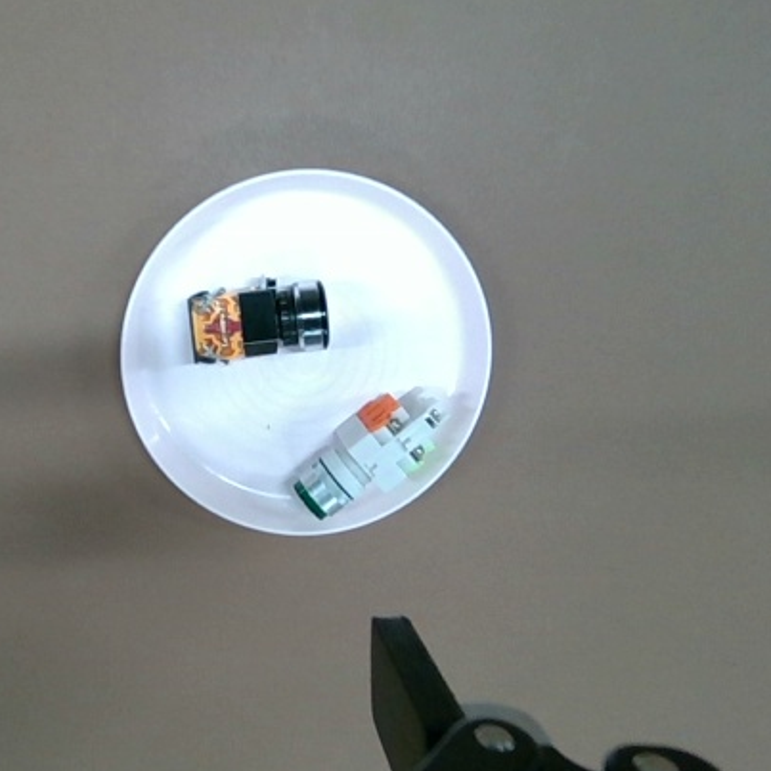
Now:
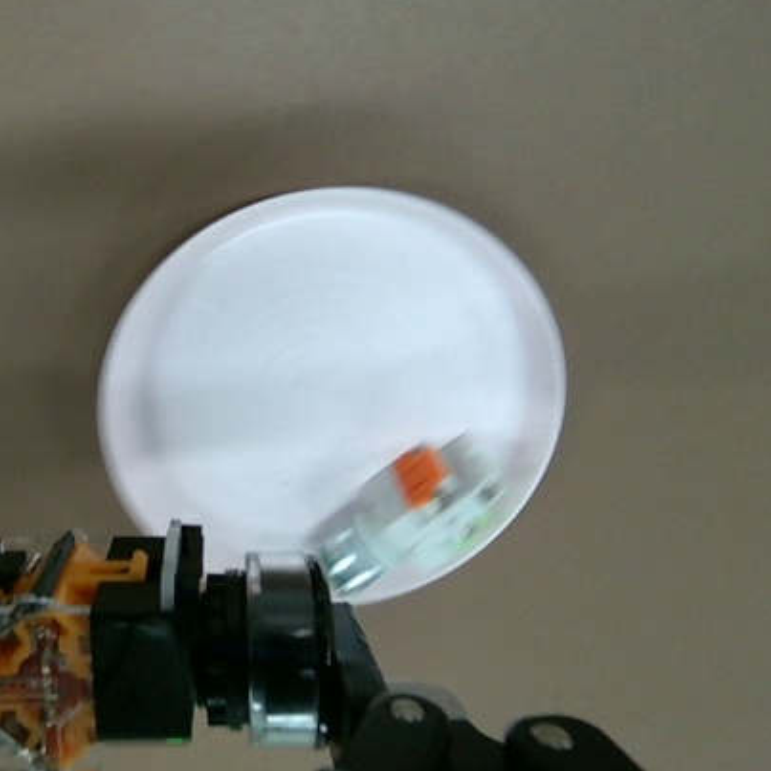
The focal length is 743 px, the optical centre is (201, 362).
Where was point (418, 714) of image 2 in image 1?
on the gripper
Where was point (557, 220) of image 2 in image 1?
[477, 212]
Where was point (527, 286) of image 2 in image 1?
[455, 256]
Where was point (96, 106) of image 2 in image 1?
[130, 114]
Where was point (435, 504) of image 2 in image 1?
[391, 427]
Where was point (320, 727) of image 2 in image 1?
on the gripper
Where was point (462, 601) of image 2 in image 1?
[420, 550]
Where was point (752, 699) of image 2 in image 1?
[681, 654]
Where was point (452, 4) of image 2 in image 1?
[390, 51]
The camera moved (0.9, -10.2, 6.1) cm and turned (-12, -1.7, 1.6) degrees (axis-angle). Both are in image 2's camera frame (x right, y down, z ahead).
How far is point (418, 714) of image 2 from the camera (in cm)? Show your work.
Same point in image 1: it moves with the camera, so can't triangulate
Depth: about 10.8 cm
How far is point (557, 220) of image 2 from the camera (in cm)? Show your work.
Same point in image 1: (477, 212)
Lens distortion: small
Corrected for the turn = (477, 212) rotated by (12, 1.7, -1.6) degrees = (516, 28)
Shift in y = 28 - 220 = -192 px
Pixels from centre = 28 - 362 = -334 px
Depth = (focal length * move down - pixels from centre * move ahead) / shift = (743 * (-10.2) - (-334) * 6.1) / (-192) = (-7578.6 - (-2037.4)) / (-192) = -5541.2 / (-192) = 28.9 cm
